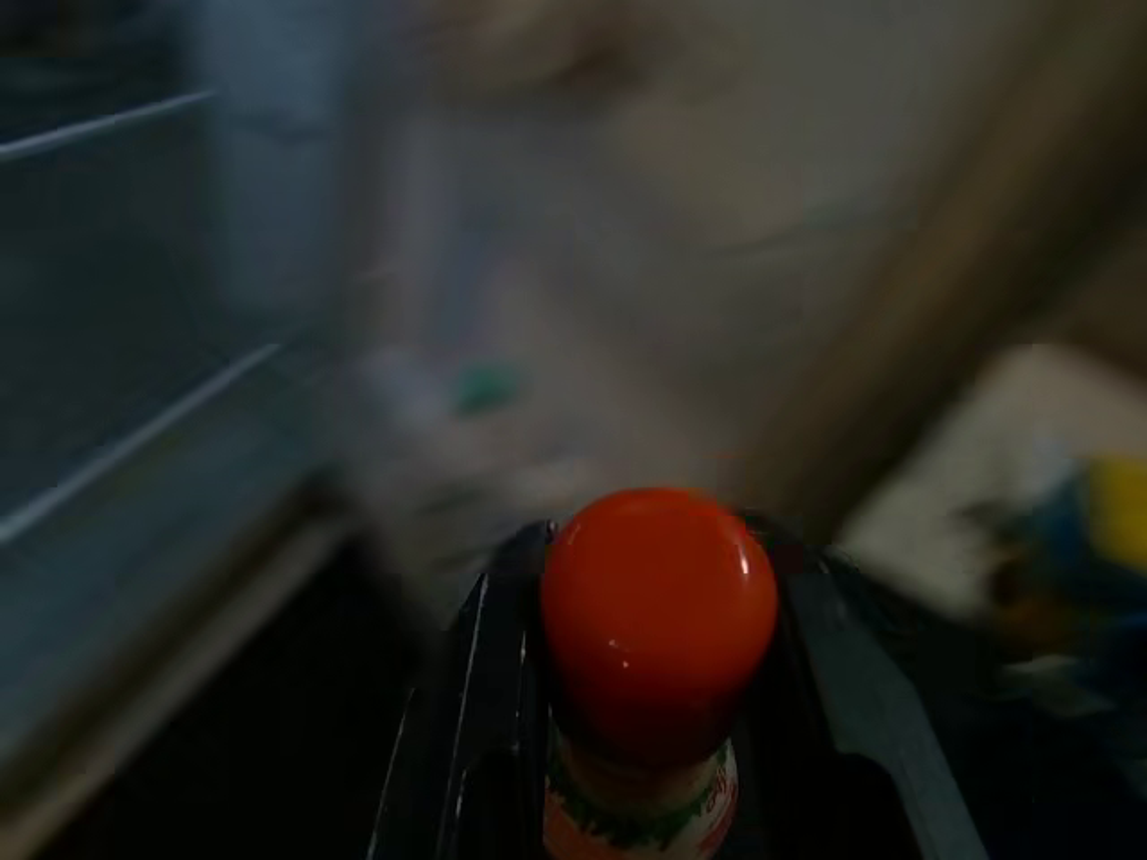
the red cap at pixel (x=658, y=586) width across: 2.3 centimeters.
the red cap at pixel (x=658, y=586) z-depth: 7.4 centimeters.
